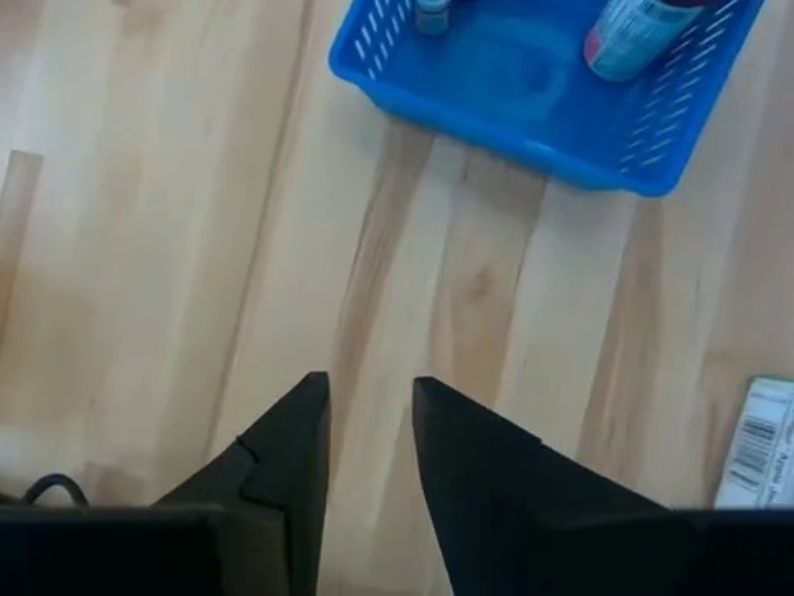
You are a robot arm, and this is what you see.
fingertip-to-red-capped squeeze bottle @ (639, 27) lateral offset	12 cm right
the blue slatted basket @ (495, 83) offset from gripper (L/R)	8 cm right
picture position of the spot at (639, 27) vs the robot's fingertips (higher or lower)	higher
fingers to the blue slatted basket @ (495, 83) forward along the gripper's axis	20 cm
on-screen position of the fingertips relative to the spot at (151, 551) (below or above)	above
